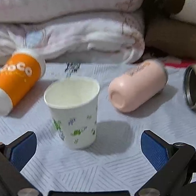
**Can u tell how long the white paper cup located at (74, 110) is
No need to be exact.**
Roughly 94 mm

**What does the white paper cup located at (74, 110) measure across? No need to be exact.**
Roughly 59 mm

**Tell me which of the white paper cup located at (74, 110) and the pink bottle located at (136, 88) is more distant from the lens.**
The pink bottle

**How wide do my fingers need to spread to hold the pink bottle located at (136, 88)? No need to be exact.**
Roughly 58 mm

**Distance between the pink bottle located at (136, 88) and the white paper cup located at (74, 110) please
No need to be exact.**
Roughly 124 mm

